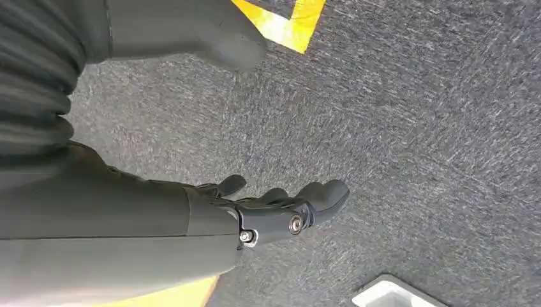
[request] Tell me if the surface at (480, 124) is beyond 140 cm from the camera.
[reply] no
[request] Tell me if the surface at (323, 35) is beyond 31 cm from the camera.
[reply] yes
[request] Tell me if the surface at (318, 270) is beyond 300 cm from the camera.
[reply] no
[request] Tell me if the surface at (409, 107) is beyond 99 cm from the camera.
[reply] no
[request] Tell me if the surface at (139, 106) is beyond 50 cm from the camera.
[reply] yes
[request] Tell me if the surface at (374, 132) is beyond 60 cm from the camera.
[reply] yes
